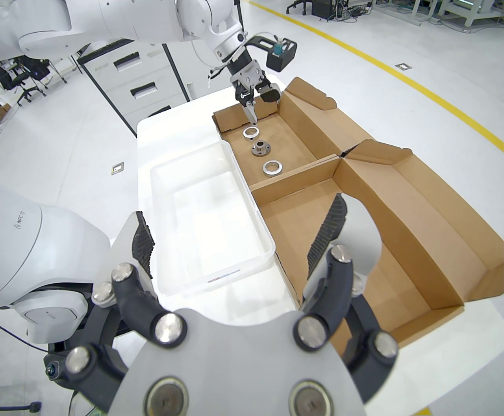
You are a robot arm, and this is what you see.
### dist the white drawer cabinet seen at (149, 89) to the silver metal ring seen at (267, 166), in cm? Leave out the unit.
84.4

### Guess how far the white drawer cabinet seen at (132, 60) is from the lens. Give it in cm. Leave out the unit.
82.6

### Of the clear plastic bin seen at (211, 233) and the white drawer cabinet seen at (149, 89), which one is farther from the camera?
white drawer cabinet

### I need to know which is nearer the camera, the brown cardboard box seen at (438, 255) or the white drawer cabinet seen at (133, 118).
brown cardboard box

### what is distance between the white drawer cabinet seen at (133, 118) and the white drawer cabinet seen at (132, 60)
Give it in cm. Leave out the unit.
29.2

